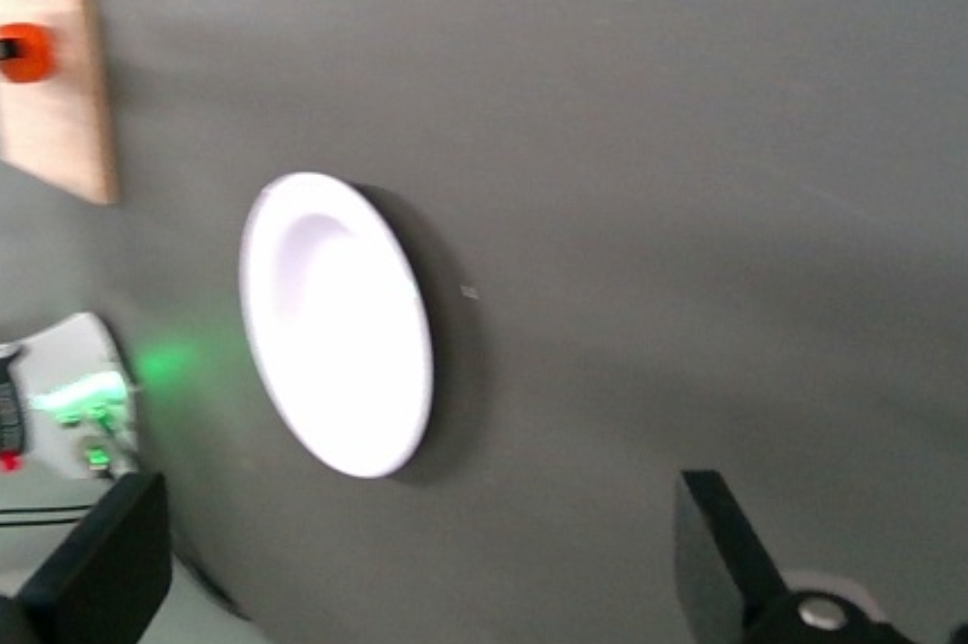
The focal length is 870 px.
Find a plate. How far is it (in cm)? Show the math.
Location: (334, 314)
Edges: (287, 175), (386, 472)
Size in the image = √((386 - 287)² + (472 - 175)²) = 313 px
Physical size ≈ 21.9 cm
Depth = focal length · physical size / size in the image = 870 · 21.9 / 313 = 60.9 cm
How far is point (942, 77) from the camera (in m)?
0.329
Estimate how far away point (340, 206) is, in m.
0.582
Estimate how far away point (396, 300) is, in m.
0.568
